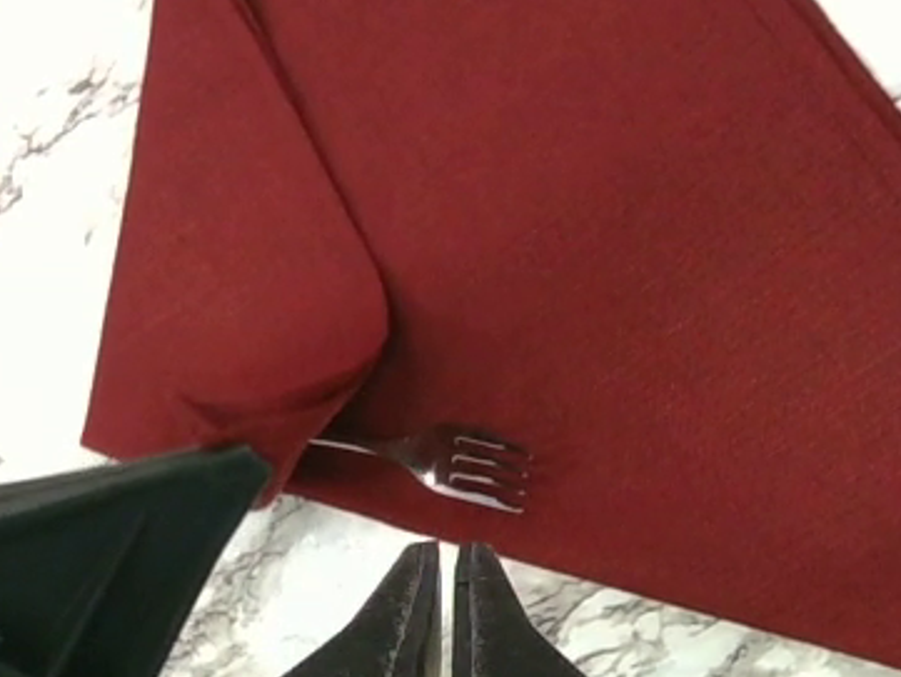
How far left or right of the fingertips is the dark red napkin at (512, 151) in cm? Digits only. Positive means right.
1.6
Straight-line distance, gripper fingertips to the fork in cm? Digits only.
20.7
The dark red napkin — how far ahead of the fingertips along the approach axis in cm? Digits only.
22.3
